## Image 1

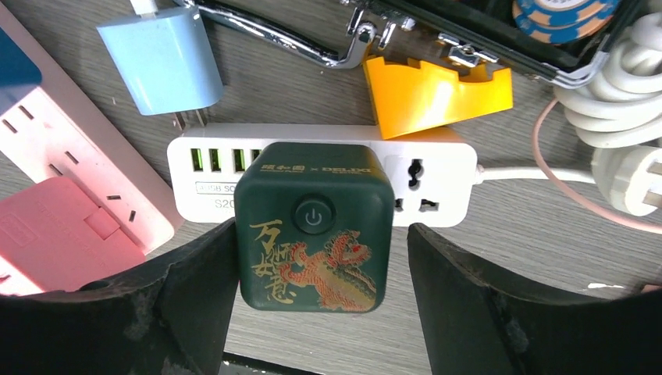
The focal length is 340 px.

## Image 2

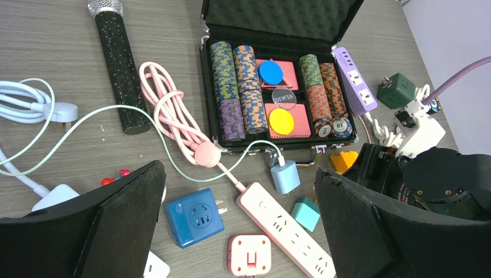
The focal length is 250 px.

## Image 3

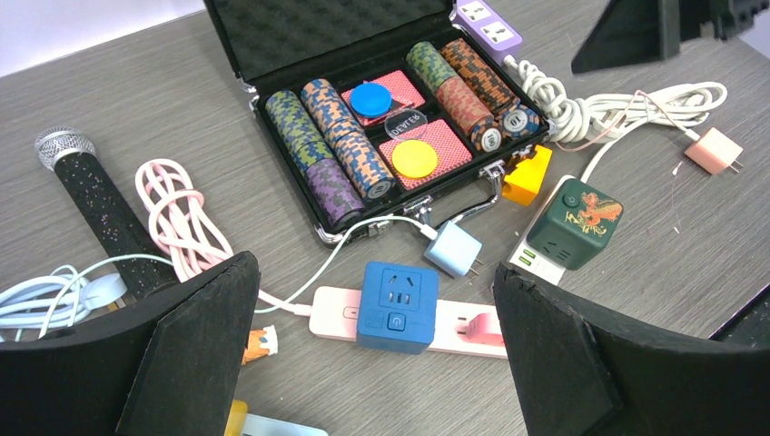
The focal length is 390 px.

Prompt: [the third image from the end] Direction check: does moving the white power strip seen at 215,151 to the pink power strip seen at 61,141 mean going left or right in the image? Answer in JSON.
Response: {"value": "left"}

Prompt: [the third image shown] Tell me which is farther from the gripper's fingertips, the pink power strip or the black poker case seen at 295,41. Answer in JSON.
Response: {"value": "black poker case"}

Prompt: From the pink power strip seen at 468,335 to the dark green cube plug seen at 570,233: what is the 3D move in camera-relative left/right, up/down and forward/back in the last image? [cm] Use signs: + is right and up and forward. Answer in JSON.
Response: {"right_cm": 8.6, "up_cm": 8.7, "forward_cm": -0.1}

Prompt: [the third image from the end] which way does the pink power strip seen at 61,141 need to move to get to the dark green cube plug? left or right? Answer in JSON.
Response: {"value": "right"}

